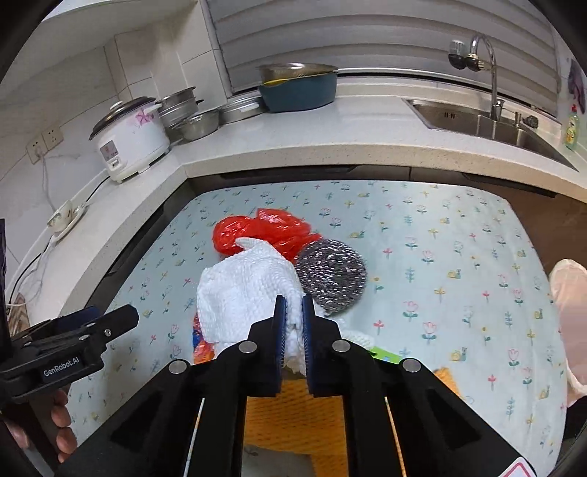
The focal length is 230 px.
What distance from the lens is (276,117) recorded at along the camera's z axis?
602 mm

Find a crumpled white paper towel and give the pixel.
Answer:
(242, 294)

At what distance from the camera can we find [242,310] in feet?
0.467

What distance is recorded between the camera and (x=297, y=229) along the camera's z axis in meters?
0.234

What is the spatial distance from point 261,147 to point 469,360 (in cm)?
46.6

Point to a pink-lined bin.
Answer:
(571,312)

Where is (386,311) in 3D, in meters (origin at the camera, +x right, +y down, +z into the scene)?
(0.091, 0.064, 0.207)

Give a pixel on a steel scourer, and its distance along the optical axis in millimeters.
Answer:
(332, 273), 206 millimeters

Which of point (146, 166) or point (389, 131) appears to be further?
point (146, 166)

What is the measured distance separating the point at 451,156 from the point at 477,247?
17.6 centimetres

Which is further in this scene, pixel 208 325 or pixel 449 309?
pixel 449 309

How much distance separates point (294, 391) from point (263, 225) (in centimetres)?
16.1

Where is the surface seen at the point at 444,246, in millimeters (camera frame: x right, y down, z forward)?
(191, -1, 245)

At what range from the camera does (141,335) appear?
24.1 centimetres

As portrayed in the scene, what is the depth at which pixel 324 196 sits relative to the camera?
0.372m

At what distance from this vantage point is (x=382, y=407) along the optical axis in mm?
48

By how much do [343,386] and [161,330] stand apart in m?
0.264

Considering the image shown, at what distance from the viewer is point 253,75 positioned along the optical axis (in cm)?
78.5

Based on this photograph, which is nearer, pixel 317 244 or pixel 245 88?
pixel 317 244

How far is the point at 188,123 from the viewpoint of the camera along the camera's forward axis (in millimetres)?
601
